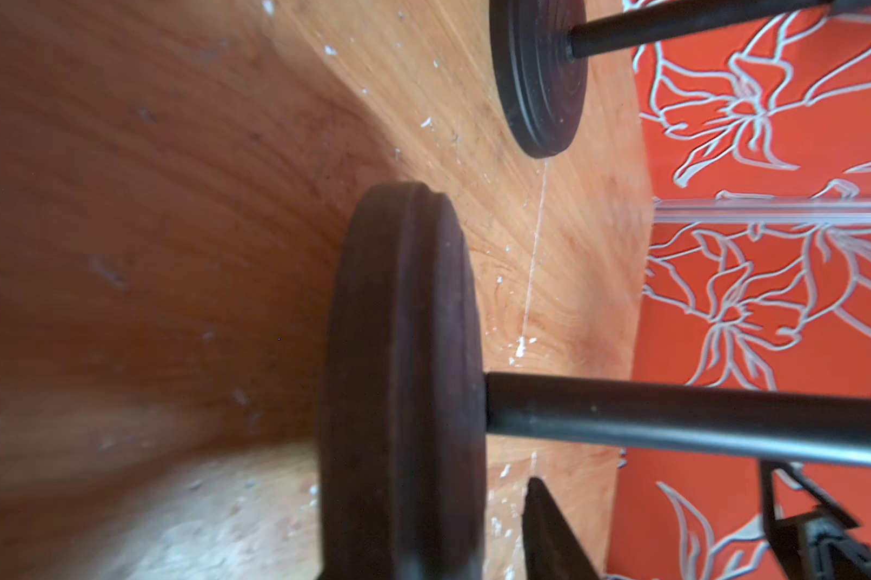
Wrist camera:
How far must you still advance to be level with the thin rigid rod at x=712, y=16?
About 14.7 cm along the axis.
Teleop check: in the wrist view, should I jog up or down to line up with the thin rigid rod at x=712, y=16, and how far?
That's 11.9 cm up, gripper frame.
how much do we shift the wrist sideways to center the fingers on the thin rigid rod at x=712, y=16
Maybe 12.1 cm to the right.
